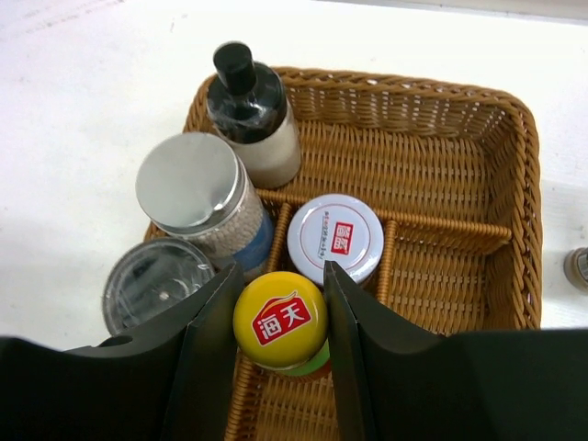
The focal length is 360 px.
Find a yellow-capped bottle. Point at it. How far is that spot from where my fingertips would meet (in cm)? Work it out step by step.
Where the fingertips would meet: pixel (283, 270), depth ≈ 14.9 cm
Yellow-capped bottle: pixel (280, 317), depth ≈ 11.5 cm
Forward = object depth - fingertip depth = 11.5 - 14.9 = -3.4 cm
Right of the fingertips ≈ 0.0 cm
Down from the fingertips ≈ 1.1 cm
Total distance = √(forward² + right² + down²) = √((-3.4)² + 0.0² + 1.1²) = 3.6 cm
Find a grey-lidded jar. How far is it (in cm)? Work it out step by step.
Position in the image: (197, 193)
Edges: (187, 239), (240, 162)
Apparent span = √((240 - 187)² + (239 - 162)²) = 93 px
True span ≈ 5.0 cm
Depth = focal length · true span / apparent span = 360 · 5.0 / 93 = 19.4 cm
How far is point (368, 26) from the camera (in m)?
0.421
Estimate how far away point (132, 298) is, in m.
0.191
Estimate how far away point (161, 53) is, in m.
0.439
